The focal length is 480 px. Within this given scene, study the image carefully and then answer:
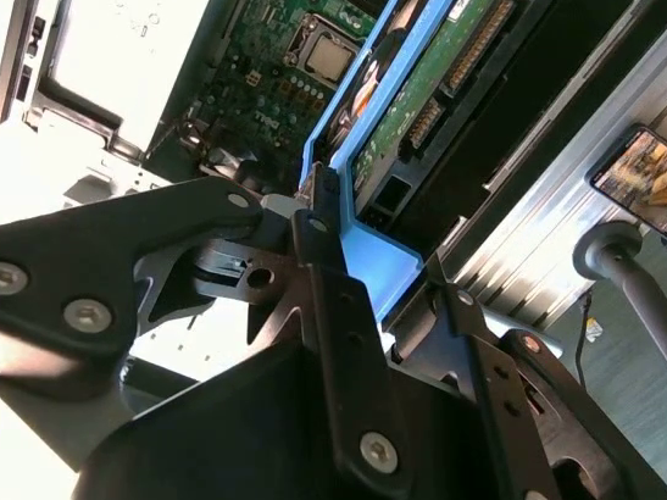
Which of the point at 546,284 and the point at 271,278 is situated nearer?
the point at 271,278

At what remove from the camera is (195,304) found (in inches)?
4.03

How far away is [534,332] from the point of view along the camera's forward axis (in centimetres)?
62.8

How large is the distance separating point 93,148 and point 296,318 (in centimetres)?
31.1

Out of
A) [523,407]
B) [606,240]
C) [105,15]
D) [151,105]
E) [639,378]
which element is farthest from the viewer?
[639,378]

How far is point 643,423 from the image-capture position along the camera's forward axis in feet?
6.551

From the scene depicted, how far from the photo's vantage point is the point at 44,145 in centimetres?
34.0

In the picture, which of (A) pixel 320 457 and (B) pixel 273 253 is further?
(B) pixel 273 253

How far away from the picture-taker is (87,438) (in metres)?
0.062

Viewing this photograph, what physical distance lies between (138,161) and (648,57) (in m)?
0.486

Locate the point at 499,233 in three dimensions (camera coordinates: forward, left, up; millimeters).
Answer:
(572, -197, 19)

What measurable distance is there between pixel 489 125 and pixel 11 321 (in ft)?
0.348

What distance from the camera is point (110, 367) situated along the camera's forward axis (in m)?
0.065

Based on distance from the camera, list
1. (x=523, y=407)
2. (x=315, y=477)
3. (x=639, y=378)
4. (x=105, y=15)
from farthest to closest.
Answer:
(x=639, y=378), (x=105, y=15), (x=523, y=407), (x=315, y=477)

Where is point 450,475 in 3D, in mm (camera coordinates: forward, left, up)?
(74, -18, -35)

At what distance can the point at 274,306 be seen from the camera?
0.367 feet

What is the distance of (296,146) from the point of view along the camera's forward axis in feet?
1.640

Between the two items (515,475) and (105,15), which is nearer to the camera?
(515,475)

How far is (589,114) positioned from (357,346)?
0.319 metres

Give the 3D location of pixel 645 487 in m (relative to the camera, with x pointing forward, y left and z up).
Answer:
(0.086, -0.056, -0.043)

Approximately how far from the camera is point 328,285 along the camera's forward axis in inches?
3.61

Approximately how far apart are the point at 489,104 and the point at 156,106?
28.3cm

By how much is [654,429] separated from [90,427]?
8.228 feet
